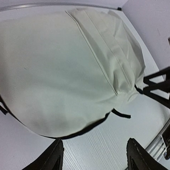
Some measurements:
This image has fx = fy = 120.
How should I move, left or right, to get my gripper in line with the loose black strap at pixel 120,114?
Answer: Right!
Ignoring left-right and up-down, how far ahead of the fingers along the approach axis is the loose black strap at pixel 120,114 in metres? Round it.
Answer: Approximately 0.26m.
